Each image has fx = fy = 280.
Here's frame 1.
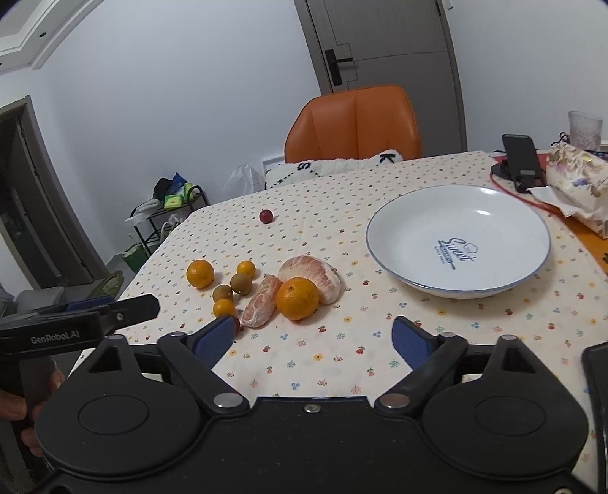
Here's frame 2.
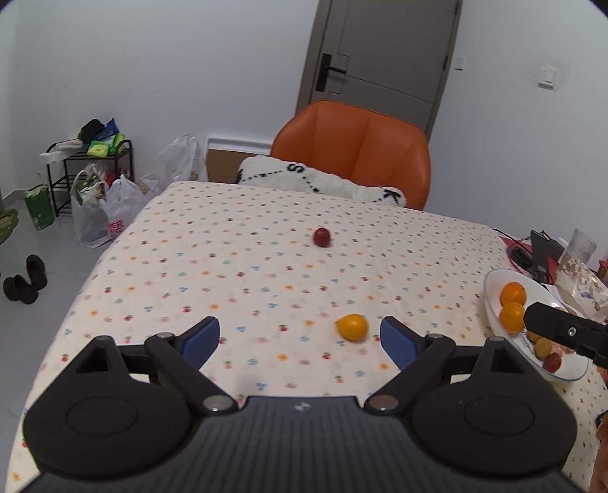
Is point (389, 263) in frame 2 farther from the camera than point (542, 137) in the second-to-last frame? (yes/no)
no
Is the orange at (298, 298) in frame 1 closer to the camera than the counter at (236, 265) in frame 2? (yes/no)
yes
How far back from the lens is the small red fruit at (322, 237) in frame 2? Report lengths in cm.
35.9 centimeters
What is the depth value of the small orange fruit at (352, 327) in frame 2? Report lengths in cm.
23.8 centimeters
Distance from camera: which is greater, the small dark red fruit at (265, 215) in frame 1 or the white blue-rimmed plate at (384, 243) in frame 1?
the small dark red fruit
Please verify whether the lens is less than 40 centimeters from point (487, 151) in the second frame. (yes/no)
no
